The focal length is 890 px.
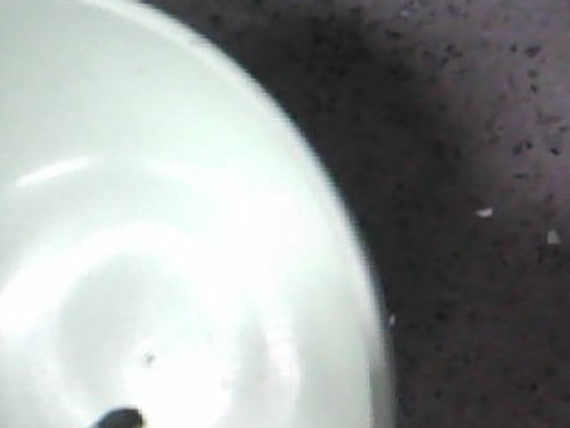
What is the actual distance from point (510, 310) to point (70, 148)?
0.312 feet

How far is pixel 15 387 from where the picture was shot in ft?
0.69

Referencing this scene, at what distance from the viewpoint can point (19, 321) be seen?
0.693 feet

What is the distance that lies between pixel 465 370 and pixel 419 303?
0.02m

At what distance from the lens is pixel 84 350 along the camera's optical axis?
0.20 m

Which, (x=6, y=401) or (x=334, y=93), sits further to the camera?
(x=6, y=401)

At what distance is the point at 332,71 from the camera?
0.19m

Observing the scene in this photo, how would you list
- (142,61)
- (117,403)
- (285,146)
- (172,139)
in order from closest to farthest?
(285,146) < (142,61) < (172,139) < (117,403)

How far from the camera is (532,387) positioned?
170mm

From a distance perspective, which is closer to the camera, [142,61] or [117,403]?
[142,61]

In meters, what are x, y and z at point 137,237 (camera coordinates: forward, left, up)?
(0.200, 0.032, -0.005)

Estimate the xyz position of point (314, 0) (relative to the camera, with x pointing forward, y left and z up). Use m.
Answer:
(0.188, -0.006, 0.045)

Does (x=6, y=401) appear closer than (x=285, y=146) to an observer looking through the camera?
No

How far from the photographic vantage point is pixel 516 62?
0.570ft

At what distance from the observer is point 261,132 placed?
5.61 inches

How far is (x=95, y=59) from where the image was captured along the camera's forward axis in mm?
160

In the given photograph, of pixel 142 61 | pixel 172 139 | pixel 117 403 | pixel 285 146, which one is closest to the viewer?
pixel 285 146

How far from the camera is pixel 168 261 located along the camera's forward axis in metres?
0.20

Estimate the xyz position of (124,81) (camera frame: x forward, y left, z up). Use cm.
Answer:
(16.4, 2.8, 2.4)

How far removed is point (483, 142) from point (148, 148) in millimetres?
67

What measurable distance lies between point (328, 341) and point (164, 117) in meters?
0.05

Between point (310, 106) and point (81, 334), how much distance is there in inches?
2.86

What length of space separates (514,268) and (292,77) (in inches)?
2.40
